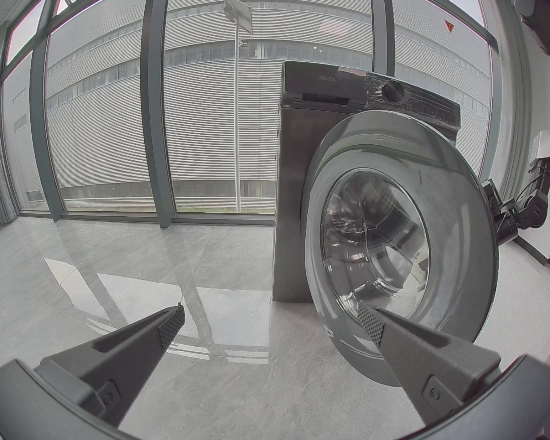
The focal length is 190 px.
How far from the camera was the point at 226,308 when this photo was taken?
709mm

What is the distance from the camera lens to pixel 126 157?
1117mm

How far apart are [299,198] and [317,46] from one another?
3.582 feet

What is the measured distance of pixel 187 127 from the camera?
42.67 inches

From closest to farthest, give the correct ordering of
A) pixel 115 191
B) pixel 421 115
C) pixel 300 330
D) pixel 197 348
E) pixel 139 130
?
pixel 421 115 < pixel 197 348 < pixel 300 330 < pixel 139 130 < pixel 115 191

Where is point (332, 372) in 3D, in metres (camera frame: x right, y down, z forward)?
(0.190, 0.496, 0.490)

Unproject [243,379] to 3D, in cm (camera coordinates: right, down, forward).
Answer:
(-9.3, 49.6, 46.3)

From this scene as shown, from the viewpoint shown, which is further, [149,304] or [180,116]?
[180,116]

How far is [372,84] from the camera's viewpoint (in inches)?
14.70

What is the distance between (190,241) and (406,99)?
1257 millimetres

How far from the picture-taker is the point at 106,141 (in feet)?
3.425

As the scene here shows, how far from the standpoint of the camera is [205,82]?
95.5cm

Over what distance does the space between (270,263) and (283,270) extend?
33.5cm

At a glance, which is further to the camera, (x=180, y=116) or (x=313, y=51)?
(x=180, y=116)

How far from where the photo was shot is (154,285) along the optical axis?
770mm

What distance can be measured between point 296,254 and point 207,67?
1.225m

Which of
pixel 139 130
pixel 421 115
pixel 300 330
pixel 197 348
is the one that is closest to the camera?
pixel 421 115

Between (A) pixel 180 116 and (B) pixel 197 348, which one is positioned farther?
(A) pixel 180 116

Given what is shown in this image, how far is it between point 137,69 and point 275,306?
1671mm

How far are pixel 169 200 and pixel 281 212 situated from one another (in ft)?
3.544

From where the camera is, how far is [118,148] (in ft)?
3.542

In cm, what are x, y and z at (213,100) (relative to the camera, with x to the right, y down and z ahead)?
(-39.0, -76.5, 101.3)

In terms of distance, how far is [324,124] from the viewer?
42.9 centimetres
